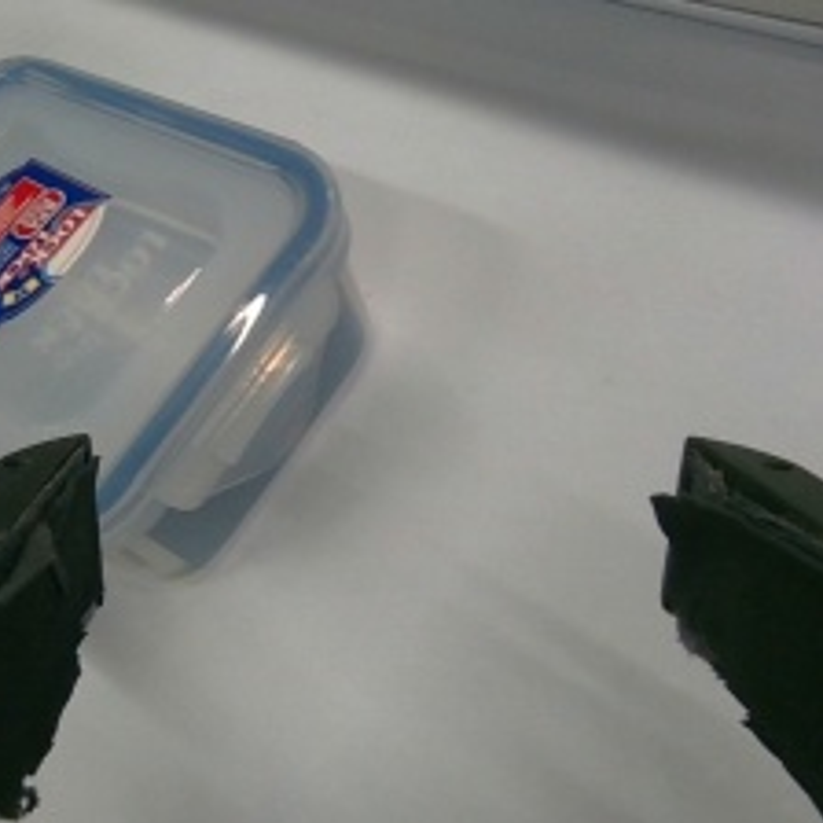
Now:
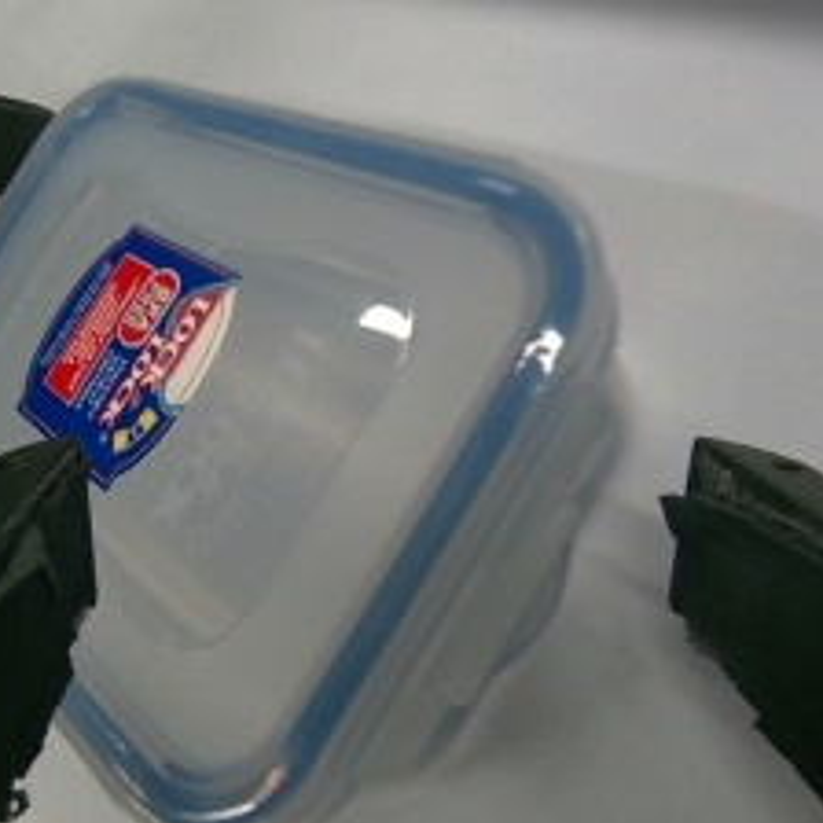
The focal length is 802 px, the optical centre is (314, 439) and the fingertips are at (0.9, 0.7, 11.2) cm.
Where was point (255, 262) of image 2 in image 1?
[121, 190]
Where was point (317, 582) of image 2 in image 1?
[144, 382]
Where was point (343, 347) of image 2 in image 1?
[177, 245]
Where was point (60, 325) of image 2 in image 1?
out of view
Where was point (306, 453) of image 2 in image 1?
[145, 307]
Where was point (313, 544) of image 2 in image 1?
[143, 360]
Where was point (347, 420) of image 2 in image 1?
[174, 289]
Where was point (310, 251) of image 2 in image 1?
[161, 187]
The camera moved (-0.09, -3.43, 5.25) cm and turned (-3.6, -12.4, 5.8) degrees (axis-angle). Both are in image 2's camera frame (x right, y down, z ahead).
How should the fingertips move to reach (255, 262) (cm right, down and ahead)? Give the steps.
In image 1: (121, 190)
Lens distortion: small
With the camera's turn undone = (121, 190) rotated by (3.6, 12.4, -5.8) degrees = (270, 154)
Disparity in y = 154 - 262 = -108 px
Pixels from centre = 154 - 439 = -285 px
Depth = (focal length · move down - pixels from centre · move ahead) / disparity = (802 · (-3.43) - (-285) · 5.25) / (-108) = (-2750.86 - (-1496.25)) / (-108) = -1254.61 / (-108) = 11.6 cm
Right of the camera = (x - centre x) · depth / focal length = (255 - 314) · 11.6 / 802 = -0.9 cm
Down from the camera = (y - centre y) · depth / focal length = (262 - 439) · 11.6 / 802 = -2.6 cm
Offset = (right, down, depth) - fingertips = (-0.9, -2.6, 11.6) - (0.9, 0.7, 11.2) = (-1.8, -3.3, 0.4) cm
Would the fingertips close on that exact spot? no
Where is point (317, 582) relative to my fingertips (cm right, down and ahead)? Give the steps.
In image 1: (144, 382)
Lens distortion: small
With the camera's turn undone = (144, 382) rotated by (3.6, 12.4, -5.8) degrees = (312, 341)
Disparity in y = 341 - 582 = -241 px
Pixels from centre = 341 - 439 = -98 px
Depth = (focal length · move down - pixels from centre · move ahead) / disparity = (802 · (-3.43) - (-98) · 5.25) / (-241) = (-2750.86 - (-514.5)) / (-241) = -2236.36 / (-241) = 9.3 cm
Right of the camera = (x - centre x) · depth / focal length = (317 - 314) · 9.3 / 802 = 0.0 cm
Down from the camera = (y - centre y) · depth / focal length = (582 - 439) · 9.3 / 802 = 1.7 cm
Offset = (right, down, depth) - fingertips = (0.0, 1.7, 9.3) - (0.9, 0.7, 11.2) = (-0.9, 1.0, -1.9) cm
Would the fingertips close on that exact spot? yes
